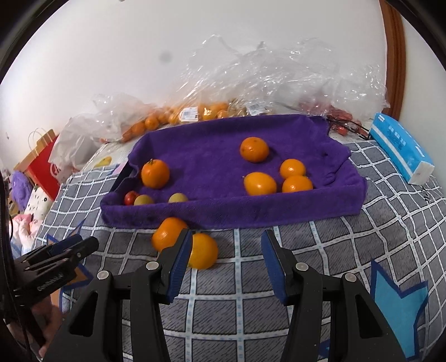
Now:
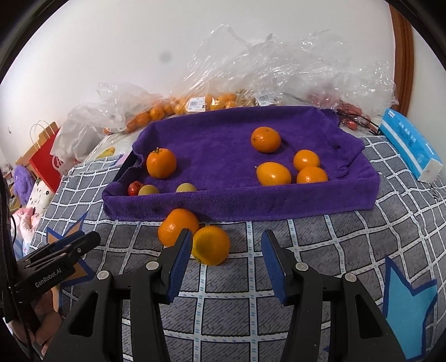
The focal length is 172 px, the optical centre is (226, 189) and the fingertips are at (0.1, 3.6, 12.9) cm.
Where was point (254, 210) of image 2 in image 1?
[241, 218]
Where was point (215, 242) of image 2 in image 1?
[204, 248]
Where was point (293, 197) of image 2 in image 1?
[278, 205]
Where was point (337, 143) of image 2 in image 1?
[324, 151]
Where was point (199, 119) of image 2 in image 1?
[191, 130]
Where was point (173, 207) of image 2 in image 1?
[166, 216]
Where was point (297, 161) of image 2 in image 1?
[283, 170]
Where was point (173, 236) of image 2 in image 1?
[166, 243]
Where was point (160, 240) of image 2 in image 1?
[155, 247]
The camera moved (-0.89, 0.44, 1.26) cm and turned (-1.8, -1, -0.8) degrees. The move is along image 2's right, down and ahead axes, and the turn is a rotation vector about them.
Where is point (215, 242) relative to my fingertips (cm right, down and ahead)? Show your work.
Same point in image 1: (204, 248)
Lens distortion: small
Corrected for the turn = (204, 248) rotated by (1.8, 1, 0.8) degrees = (206, 242)
Shift in x = 206 − 215 = -9 px, too small to triangulate
Depth ≈ 13.2 cm
Right of the camera = (x − centre x) × depth / focal length = (215 − 226) × 13.2 / 172 = -0.8 cm
Down from the camera = (y − centre y) × depth / focal length = (242 − 189) × 13.2 / 172 = 4.1 cm
Offset = (right, down, depth) − fingertips = (-0.8, 4.1, 13.2) − (0.1, 3.6, 12.9) = (-0.9, 0.5, 0.3) cm
Between the fingers? yes
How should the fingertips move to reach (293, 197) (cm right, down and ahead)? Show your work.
Same point in image 1: (278, 205)
Lens distortion: too large to triangulate
Depth ≈ 15.0 cm
Right of the camera ≈ 6.1 cm
Down from the camera ≈ 0.6 cm
Offset = (right, down, depth) − fingertips = (6.1, 0.6, 15.0) − (0.1, 3.6, 12.9) = (6.0, -3.0, 2.1) cm
Between the fingers? no
